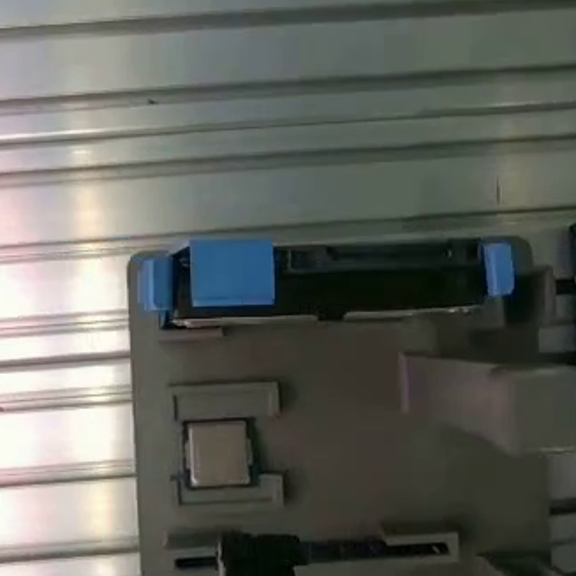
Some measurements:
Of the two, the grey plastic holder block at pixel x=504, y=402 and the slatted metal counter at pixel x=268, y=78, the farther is the slatted metal counter.
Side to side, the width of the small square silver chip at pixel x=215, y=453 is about 3.4 centimeters.
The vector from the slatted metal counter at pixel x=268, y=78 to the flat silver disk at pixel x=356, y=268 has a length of 19.4 centimeters.
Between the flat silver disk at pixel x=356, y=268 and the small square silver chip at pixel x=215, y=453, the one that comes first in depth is the flat silver disk.
